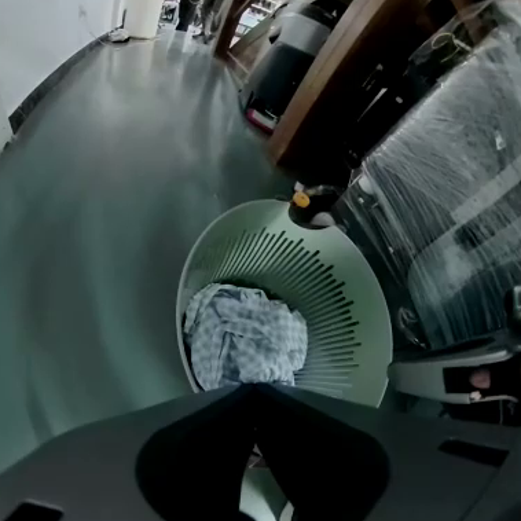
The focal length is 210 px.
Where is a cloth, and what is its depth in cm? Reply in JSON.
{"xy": [245, 336], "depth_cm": 37.4}
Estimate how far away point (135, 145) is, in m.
0.638
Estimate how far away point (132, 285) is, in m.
0.463
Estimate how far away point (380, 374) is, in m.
0.270
